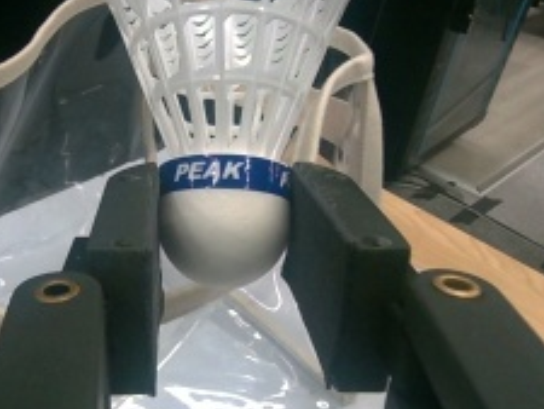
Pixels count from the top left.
(1) Quick check: how far is the surface at column 492, row 139 from the surface at column 88, row 211?
Solution: 2.004 metres.
(2) Quick check: how far is the surface at column 49, row 257 from the surface at column 489, row 112?
Solution: 2.258 metres.
(3) Quick check: how far is the surface at column 472, row 330 from the surface at column 450, row 390?
Solution: 0.009 metres.
(4) Quick one: depth of the surface at column 489, row 112?
Solution: 2.343 metres.
(5) Depth to the surface at column 472, row 330, please.
Solution: 0.069 metres.
(6) Would you say the surface at column 49, row 257 sits under 0.8 metres away from the camera?
Solution: Yes.
(7) Report the depth value at the surface at column 492, row 139.
Solution: 2.167 metres.
